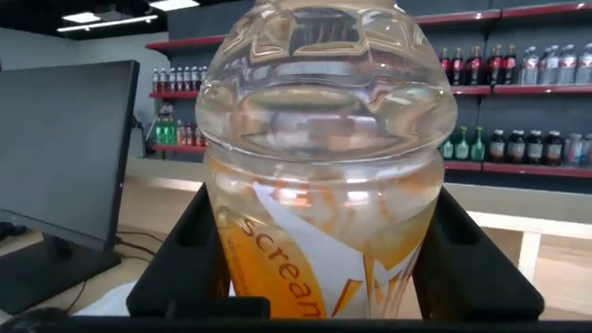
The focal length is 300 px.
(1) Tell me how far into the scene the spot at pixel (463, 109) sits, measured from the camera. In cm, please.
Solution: 181.0 cm.
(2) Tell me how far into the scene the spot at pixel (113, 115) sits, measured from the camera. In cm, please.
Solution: 42.9 cm.
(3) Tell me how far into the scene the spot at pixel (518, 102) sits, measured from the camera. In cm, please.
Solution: 168.4 cm.
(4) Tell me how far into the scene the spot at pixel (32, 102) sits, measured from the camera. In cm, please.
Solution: 46.9 cm.
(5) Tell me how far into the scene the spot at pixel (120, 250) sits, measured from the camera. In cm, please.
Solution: 59.2 cm.
